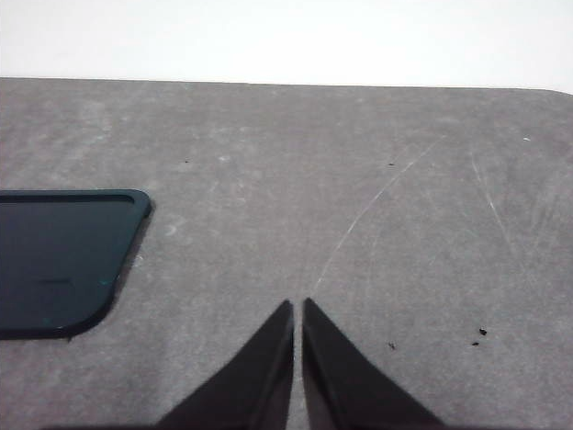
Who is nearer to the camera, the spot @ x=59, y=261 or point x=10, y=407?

Point x=10, y=407

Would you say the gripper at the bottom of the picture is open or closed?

Closed, or nearly so

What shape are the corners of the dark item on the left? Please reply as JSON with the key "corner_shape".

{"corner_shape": "rounded"}

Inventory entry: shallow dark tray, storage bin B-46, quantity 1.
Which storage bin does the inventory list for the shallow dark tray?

The inventory lists it in storage bin B-46.

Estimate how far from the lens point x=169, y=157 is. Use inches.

17.9 in

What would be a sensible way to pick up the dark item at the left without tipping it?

Grip it firmly by its raised rim and lift it slowly while keeping it level.

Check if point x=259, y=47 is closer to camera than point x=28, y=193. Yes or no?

No

